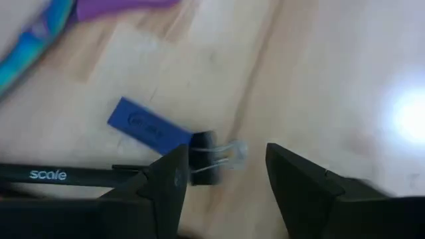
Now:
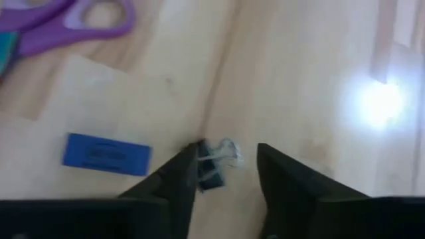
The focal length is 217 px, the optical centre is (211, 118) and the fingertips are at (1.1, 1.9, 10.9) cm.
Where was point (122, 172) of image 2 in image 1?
[154, 147]
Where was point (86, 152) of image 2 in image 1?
[128, 119]
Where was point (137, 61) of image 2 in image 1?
[183, 32]
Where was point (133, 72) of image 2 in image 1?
[179, 43]
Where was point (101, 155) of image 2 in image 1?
[139, 126]
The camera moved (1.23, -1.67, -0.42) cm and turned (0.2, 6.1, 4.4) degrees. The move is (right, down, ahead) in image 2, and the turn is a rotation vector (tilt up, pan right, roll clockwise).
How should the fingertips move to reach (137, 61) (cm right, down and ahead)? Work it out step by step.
In image 1: (183, 32)
Lens distortion: small
With the camera's turn undone = (183, 32) rotated by (-0.2, -6.1, -4.4) degrees = (152, 34)
Shift in y = 34 − 61 = -27 px
Pixels from centre = 34 − 118 = -84 px
Depth = (focal length × move down − pixels from centre × move ahead) ÷ shift = (217 × (-1.67) − (-84) × (-0.42)) ÷ (-27) = (-362.39 − 35.28) ÷ (-27) = -397.67 ÷ (-27) = 14.7 cm
Right of the camera = (x − centre x) × depth ÷ focal length = (137 − 211) × 14.7 ÷ 217 = -5.0 cm
Down from the camera = (y − centre y) × depth ÷ focal length = (61 − 118) × 14.7 ÷ 217 = -3.9 cm
From the fingertips = (right, down, depth) − fingertips = (-5.0, -3.9, 14.7) − (1.1, 1.9, 10.9) = (-6.1, -5.8, 3.8) cm
Between the fingers? no
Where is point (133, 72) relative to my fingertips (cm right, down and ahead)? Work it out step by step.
In image 1: (179, 43)
Lens distortion: small
With the camera's turn undone = (179, 43) rotated by (-0.2, -6.1, -4.4) degrees = (149, 46)
Shift in y = 46 − 72 = -26 px
Pixels from centre = 46 − 118 = -72 px
Depth = (focal length × move down − pixels from centre × move ahead) ÷ shift = (217 × (-1.67) − (-72) × (-0.42)) ÷ (-26) = (-362.39 − 30.24) ÷ (-26) = -392.63 ÷ (-26) = 15.1 cm
Right of the camera = (x − centre x) × depth ÷ focal length = (133 − 211) × 15.1 ÷ 217 = -5.4 cm
Down from the camera = (y − centre y) × depth ÷ focal length = (72 − 118) × 15.1 ÷ 217 = -3.2 cm
From the fingertips = (right, down, depth) − fingertips = (-5.4, -3.2, 15.1) − (1.1, 1.9, 10.9) = (-6.5, -5.1, 4.2) cm
Between the fingers? no
